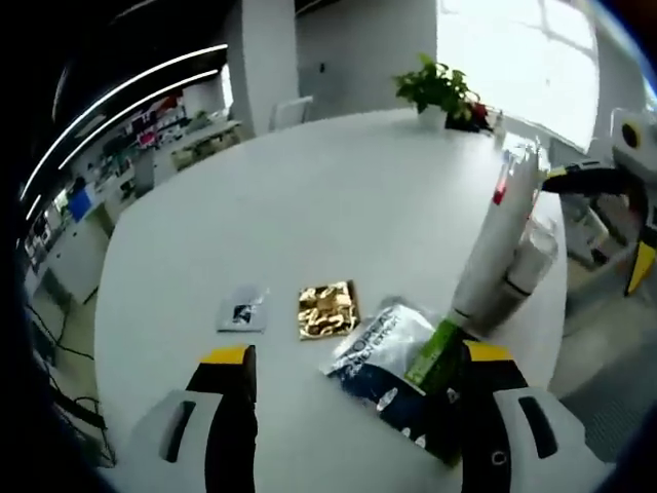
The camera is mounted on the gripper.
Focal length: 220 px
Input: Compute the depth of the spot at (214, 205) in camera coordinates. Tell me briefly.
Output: The depth of the spot at (214, 205) is 39.3 cm.
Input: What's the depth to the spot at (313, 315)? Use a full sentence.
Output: Along the camera's viewing axis, the spot at (313, 315) is 21.2 cm out.
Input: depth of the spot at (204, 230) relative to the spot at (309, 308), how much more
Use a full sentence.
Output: With the spot at (309, 308) set to zero depth, the spot at (204, 230) sits at 11.3 cm.
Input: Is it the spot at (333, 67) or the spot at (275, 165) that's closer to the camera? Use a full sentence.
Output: For the spot at (333, 67) versus the spot at (275, 165), closer to the camera is the spot at (275, 165).
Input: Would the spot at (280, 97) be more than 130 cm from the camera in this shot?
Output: Yes
